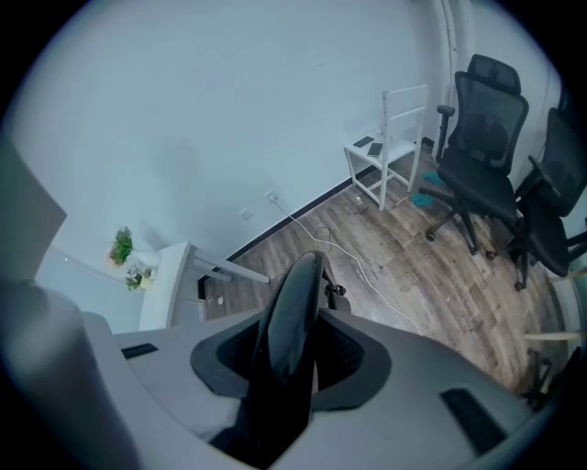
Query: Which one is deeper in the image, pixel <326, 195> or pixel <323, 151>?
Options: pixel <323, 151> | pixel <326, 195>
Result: pixel <326, 195>
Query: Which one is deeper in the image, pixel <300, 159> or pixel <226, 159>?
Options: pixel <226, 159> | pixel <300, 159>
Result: pixel <300, 159>
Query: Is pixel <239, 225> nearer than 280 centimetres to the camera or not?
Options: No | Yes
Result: Yes
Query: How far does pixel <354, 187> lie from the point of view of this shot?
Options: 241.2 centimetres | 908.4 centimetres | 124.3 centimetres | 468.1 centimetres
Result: 124.3 centimetres
